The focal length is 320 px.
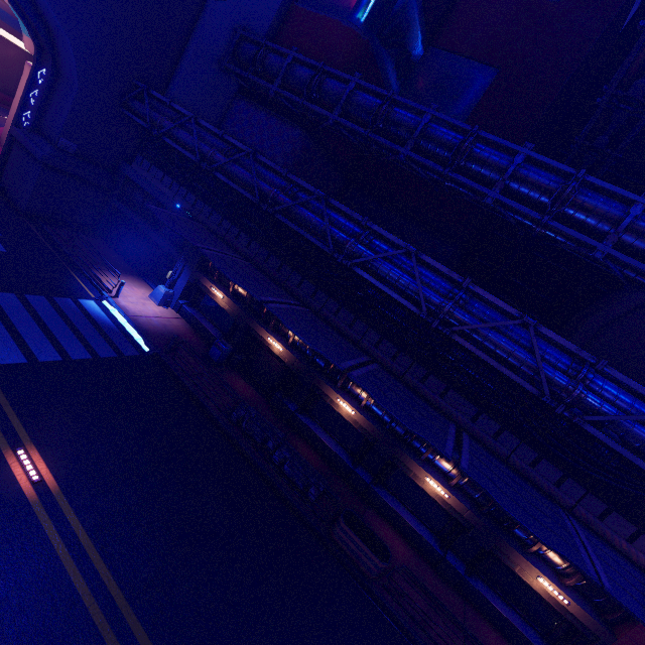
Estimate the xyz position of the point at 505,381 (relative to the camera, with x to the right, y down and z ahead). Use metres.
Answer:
(7.39, 2.38, 13.03)

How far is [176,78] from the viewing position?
72.8ft

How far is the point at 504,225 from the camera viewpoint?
32750 millimetres

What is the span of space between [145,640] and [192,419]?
7270 mm

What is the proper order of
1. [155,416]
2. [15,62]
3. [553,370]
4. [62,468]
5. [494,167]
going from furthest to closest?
1. [15,62]
2. [494,167]
3. [155,416]
4. [553,370]
5. [62,468]

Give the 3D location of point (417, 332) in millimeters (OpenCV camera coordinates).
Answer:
(4617, 464, 15633)

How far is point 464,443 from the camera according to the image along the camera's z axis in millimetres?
11484

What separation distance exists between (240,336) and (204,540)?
36.6 feet

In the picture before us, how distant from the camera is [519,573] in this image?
1266 centimetres

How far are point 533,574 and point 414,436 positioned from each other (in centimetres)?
637

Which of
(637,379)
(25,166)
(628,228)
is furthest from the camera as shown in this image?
(25,166)

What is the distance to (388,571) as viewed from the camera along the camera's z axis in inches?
481

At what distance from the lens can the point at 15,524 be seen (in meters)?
7.38

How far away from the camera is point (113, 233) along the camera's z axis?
2391 centimetres

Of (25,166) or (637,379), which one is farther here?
(25,166)

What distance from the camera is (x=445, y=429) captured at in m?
11.7

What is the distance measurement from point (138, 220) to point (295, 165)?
1139cm

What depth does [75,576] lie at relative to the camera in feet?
23.6

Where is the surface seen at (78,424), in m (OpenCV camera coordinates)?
(-7.84, 3.28, 10.35)

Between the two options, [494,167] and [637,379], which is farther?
[637,379]

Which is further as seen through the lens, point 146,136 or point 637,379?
point 146,136

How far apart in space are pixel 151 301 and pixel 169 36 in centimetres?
1734

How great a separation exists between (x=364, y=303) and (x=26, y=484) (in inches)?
542
